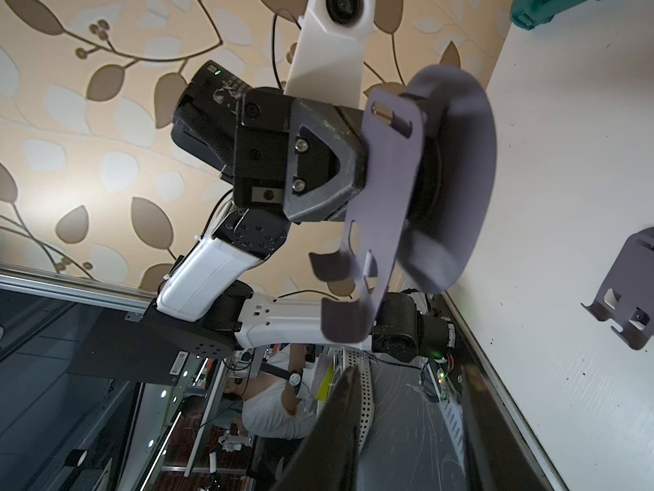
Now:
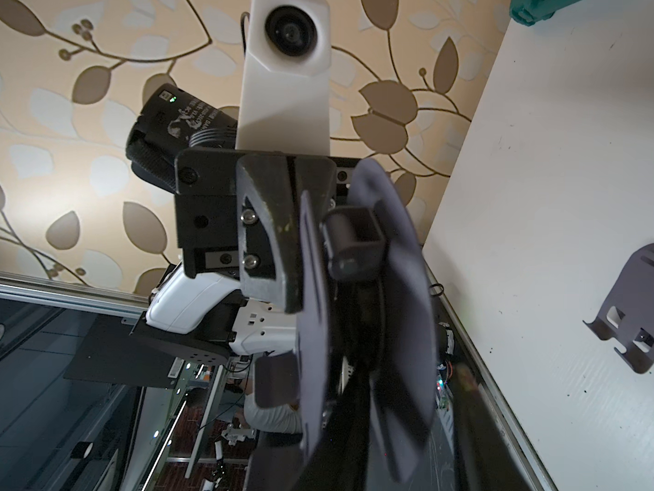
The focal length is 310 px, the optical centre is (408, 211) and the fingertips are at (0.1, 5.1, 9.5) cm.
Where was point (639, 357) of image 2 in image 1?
[635, 335]
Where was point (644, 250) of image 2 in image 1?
[640, 234]
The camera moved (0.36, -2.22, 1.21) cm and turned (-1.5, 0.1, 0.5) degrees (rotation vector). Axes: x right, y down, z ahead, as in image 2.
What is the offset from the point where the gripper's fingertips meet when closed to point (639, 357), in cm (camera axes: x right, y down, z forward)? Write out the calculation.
In image 1: (635, 335)
Lens distortion: small
Without the rotation = (635, 335) rotated by (1.5, -0.1, -0.5) degrees = (633, 324)
Shift in y = 324 − 357 = -33 px
Pixels from centre = 324 − 211 = 113 px
Depth = (focal length × move down − pixels from centre × move ahead) ÷ shift = (310 × (-2.22) − 113 × 1.21) ÷ (-33) = (-688.2 − 136.73) ÷ (-33) = -824.93 ÷ (-33) = 25.0 cm
Right of the camera ≈ 18.5 cm
Down from the camera ≈ 11.1 cm
Offset = (right, down, depth) − fingertips = (18.5, 11.1, 25.0) − (0.1, 5.1, 9.5) = (18.4, 6.0, 15.5) cm
Between the fingers? no
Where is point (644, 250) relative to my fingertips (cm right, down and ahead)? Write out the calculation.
In image 1: (640, 234)
Lens distortion: small
Without the rotation = (640, 234) rotated by (1.5, -0.1, -0.5) degrees = (639, 224)
Shift in y = 224 − 250 = -26 px
Pixels from centre = 224 − 211 = 13 px
Depth = (focal length × move down − pixels from centre × move ahead) ÷ shift = (310 × (-2.22) − 13 × 1.21) ÷ (-26) = (-688.2 − 15.73) ÷ (-26) = -703.93 ÷ (-26) = 27.1 cm
Right of the camera = (x − centre x) × depth ÷ focal length = (644 − 408) × 27.1 ÷ 310 = 20.6 cm
Down from the camera = (y − centre y) × depth ÷ focal length = (250 − 211) × 27.1 ÷ 310 = 3.4 cm
Offset = (right, down, depth) − fingertips = (20.6, 3.4, 27.1) − (0.1, 5.1, 9.5) = (20.5, -1.7, 17.6) cm
Between the fingers? no
